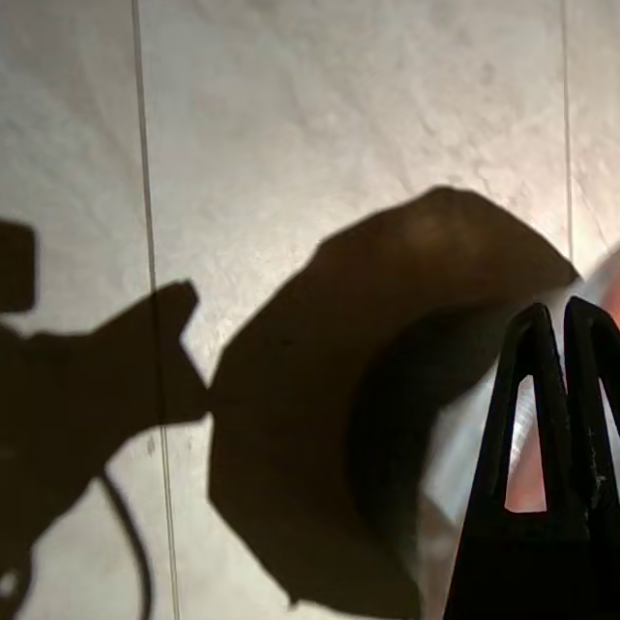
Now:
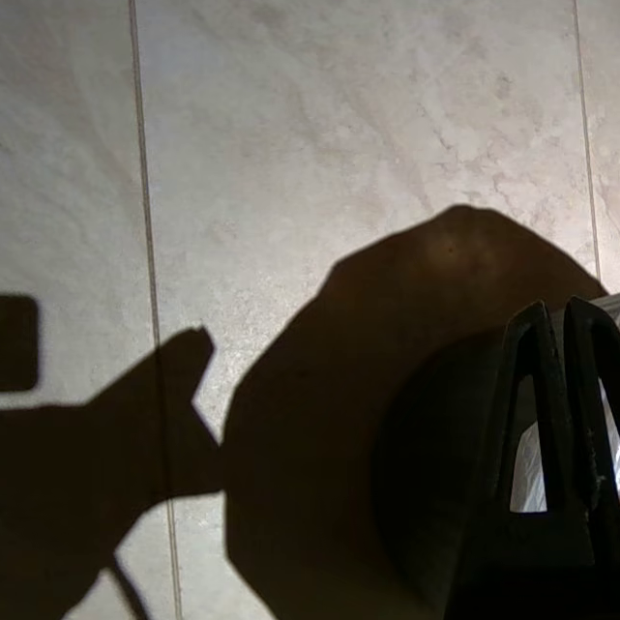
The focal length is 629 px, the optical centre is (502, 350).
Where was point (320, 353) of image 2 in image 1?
[303, 323]
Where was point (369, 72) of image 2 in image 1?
[358, 58]
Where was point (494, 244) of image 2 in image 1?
[473, 225]
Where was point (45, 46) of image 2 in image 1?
[54, 32]
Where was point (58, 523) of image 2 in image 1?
[66, 466]
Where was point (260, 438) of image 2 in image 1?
[246, 398]
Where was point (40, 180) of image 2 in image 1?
[49, 158]
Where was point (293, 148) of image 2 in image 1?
[283, 131]
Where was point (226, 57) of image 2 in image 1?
[222, 43]
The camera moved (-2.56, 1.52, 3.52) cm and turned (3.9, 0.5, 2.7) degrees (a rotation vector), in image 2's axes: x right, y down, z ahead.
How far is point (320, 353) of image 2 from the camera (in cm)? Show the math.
Same point in image 1: (303, 323)
Lens distortion: small
Without the rotation = (303, 323) rotated by (-3.9, -0.5, -2.7) degrees = (297, 375)
Parallax in x = 297 - 320 = -23 px
Pixels from centre = 297 - 502 = -205 px
Depth = (focal length * move right - pixels from centre * move ahead) / parallax = (629 * (-2.56) - (-205) * 3.52) / (-23) = (-1610.24 - (-721.6)) / (-23) = -888.64 / (-23) = 38.6 cm
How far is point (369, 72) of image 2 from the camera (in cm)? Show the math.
Same point in image 1: (358, 58)
Lens distortion: small
Without the rotation = (358, 58) rotated by (-3.9, -0.5, -2.7) degrees = (344, 115)
Parallax in y = 115 - 72 = 43 px
Pixels from centre = 115 - 350 = -235 px
Depth = (focal length * move down - pixels from centre * move ahead) / parallax = (629 * 1.52 - (-235) * 3.52) / 43 = (956.08 - (-827.2)) / 43 = 1783.28 / 43 = 41.5 cm
